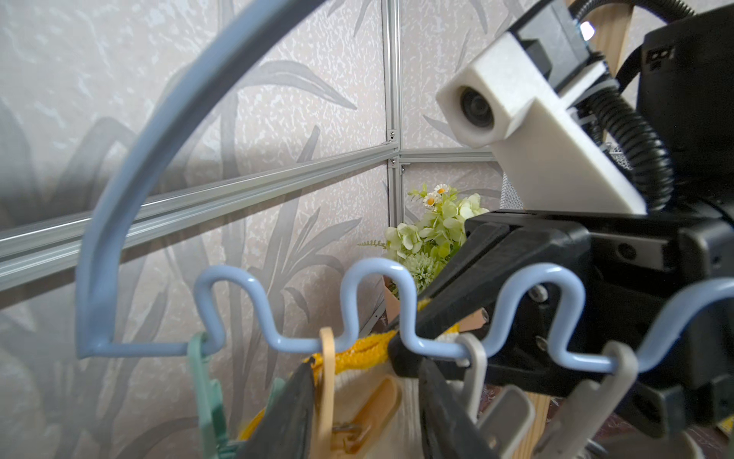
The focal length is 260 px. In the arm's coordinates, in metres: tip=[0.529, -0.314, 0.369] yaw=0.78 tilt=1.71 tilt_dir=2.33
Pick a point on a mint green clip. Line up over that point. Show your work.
Mint green clip: at (210, 418)
Where the gripper would land: (366, 373)
Error right in the picture ≈ -0.059 m
Error up in the picture ≈ -0.005 m
Picture right, in the arm's axes = (cos(yaw), sin(yaw)) = (cos(0.78), sin(0.78)) = (0.711, 0.703)
Picture up, in the arm's axes = (-sin(yaw), cos(yaw)) = (-0.703, 0.711)
Move = error right × picture right + error up × picture up = -0.059 × (0.711, 0.703) + (-0.005) × (-0.703, 0.711) = (-0.038, -0.045) m
Target = tip + move = (0.529, -0.314) + (-0.038, -0.045) = (0.491, -0.359) m
Length of the move = √((-0.038)² + (-0.045)²) = 0.059 m
Lined up already (within 0.02 m)? 0.059 ≥ 0.02, so no
